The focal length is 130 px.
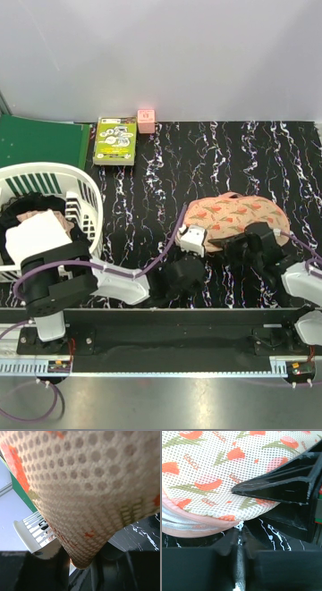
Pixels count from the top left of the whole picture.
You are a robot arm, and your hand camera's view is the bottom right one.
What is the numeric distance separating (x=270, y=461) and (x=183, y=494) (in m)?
0.101

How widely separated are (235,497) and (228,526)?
0.031m

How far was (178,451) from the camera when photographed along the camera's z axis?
0.138m

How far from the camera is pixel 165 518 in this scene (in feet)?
0.430

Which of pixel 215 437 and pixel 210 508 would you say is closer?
pixel 210 508

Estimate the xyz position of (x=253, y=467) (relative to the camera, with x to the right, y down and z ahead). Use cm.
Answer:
(1.3, -5.0, 14.7)

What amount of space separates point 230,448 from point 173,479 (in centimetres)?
7.1

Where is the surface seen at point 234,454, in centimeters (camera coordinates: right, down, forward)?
(-0.9, -6.5, 14.8)

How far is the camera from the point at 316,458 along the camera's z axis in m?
0.126

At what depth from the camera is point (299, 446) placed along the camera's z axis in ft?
0.517

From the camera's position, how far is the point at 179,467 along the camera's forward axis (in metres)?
0.136

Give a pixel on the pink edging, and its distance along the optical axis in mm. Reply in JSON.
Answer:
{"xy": [184, 530], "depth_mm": 142}

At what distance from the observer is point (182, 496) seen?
130 millimetres

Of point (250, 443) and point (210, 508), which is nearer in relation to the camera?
point (210, 508)

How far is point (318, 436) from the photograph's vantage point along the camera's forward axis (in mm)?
176

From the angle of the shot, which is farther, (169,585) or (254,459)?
(254,459)

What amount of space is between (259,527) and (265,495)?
0.100 meters

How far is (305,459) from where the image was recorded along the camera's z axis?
0.433 feet
